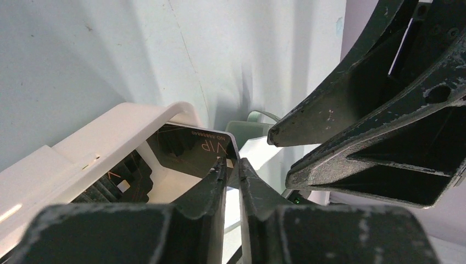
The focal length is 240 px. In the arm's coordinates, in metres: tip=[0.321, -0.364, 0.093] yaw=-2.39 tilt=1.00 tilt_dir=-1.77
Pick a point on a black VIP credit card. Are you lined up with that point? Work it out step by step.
Black VIP credit card: at (188, 147)
Spot straight below the gripper: (232, 162)
Error right in the image ≈ -0.008 m
Error up in the image ≈ 0.005 m
Image right, in the arm's axes = (cos(yaw), sin(yaw)) = (cos(-2.39), sin(-2.39)) = (-0.731, -0.683)
Image up, in the arm's axes = (-sin(yaw), cos(yaw)) = (0.683, -0.731)
Move = error right · image right + error up · image up = -0.008 · (-0.731, -0.683) + 0.005 · (0.683, -0.731) = (0.009, 0.002) m
Goal = tip + move = (0.321, -0.364) + (0.009, 0.002) = (0.330, -0.362) m
Length of the move = √(0.009² + 0.002²) = 0.009 m
Lined up (within 0.02 m)? 0.009 < 0.02, so yes
